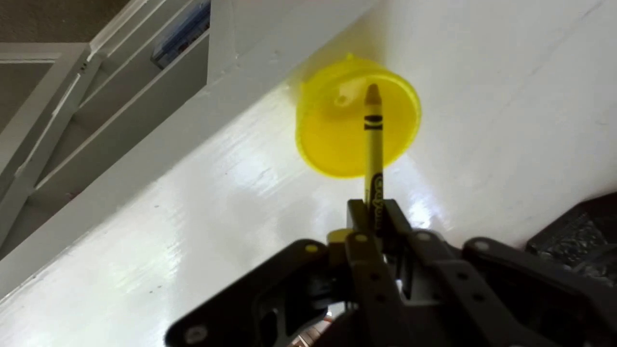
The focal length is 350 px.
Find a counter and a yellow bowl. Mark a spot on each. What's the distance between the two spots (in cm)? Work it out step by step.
Counter: at (240, 193), depth ~ 22.3 cm
Yellow bowl: at (332, 134), depth ~ 17.8 cm
Gap in the image plane ~ 6.4 cm
Depth gap = 22.3 - 17.8 = 4.5 cm
Distance = sqrt(gap in the image plane**2 + depth gap**2) = sqrt(6.4**2 + 4.5**2) = 7.8 cm
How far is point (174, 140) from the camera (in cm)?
21.3
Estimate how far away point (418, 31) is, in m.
0.171
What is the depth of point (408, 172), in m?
0.247
